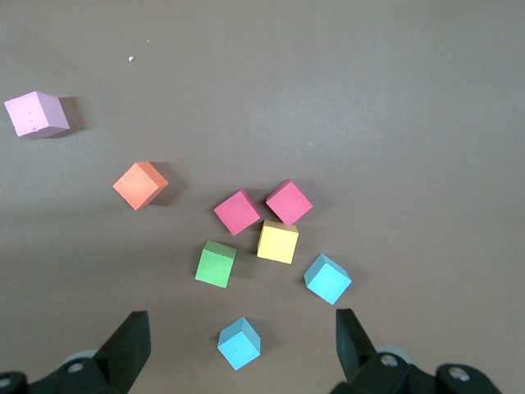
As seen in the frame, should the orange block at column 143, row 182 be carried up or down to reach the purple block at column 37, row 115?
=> up
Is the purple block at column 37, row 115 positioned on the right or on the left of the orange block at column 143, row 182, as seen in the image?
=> left
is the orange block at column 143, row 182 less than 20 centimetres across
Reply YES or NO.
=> YES
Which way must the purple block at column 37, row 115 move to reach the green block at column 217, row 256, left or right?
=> right
